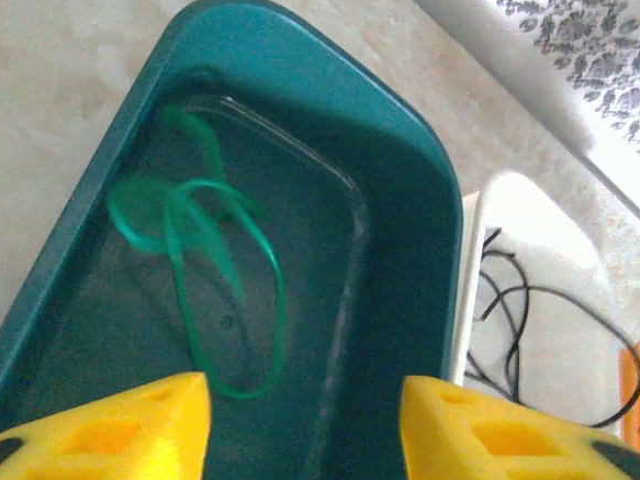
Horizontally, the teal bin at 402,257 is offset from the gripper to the right.
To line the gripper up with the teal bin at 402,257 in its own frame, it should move 5 cm to the right and 4 cm down.
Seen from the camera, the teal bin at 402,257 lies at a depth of 24 cm.
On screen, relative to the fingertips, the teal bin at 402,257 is higher.
